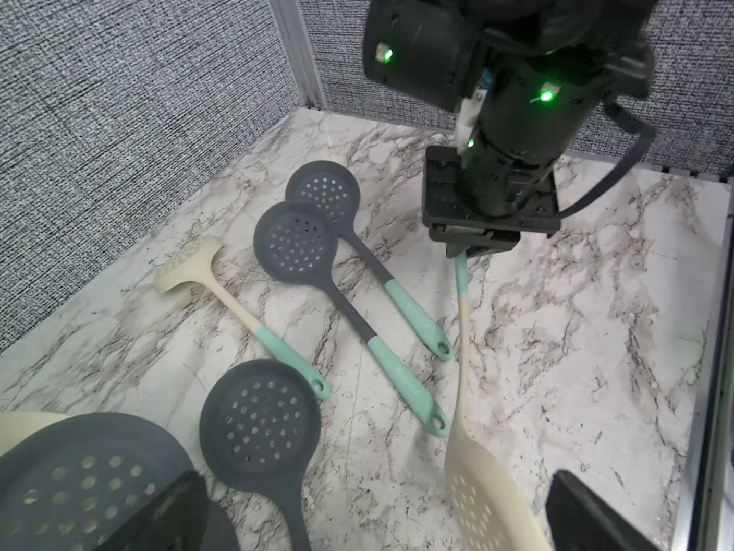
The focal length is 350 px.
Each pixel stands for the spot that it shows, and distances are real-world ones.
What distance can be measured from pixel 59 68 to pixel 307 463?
545 millimetres

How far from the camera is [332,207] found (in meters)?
0.458

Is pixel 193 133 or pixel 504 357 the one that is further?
pixel 193 133

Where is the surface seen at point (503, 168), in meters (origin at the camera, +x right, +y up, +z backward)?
(0.086, 0.062, -0.221)

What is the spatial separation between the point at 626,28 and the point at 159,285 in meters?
0.475

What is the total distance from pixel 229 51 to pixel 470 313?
58.2 cm

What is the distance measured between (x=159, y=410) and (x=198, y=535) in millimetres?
324

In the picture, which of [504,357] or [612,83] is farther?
[504,357]

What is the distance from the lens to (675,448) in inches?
10.21

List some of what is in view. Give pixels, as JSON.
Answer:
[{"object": "cream skimmer", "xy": [480, 490]}]

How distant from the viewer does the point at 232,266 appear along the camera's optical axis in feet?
1.534

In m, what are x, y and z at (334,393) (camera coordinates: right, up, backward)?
(-0.030, -0.106, -0.333)

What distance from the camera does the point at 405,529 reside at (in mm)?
259

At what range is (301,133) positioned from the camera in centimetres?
64.5

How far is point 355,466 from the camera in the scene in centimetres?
29.2

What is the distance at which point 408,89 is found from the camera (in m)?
0.196

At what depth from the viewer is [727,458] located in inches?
9.76

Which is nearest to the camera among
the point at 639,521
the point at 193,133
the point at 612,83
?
the point at 612,83
